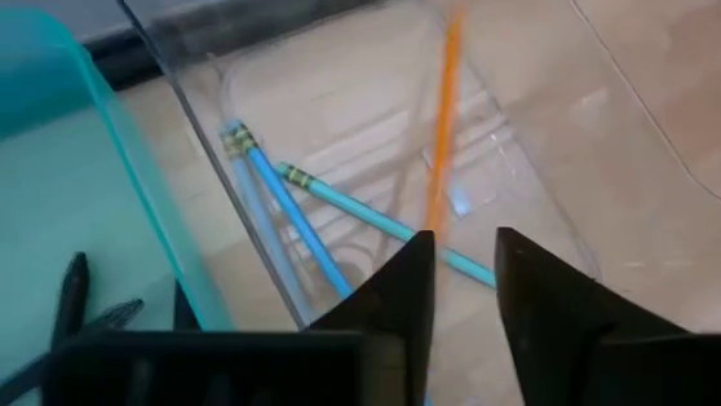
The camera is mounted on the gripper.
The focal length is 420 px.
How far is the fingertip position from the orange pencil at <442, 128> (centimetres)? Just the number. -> 15
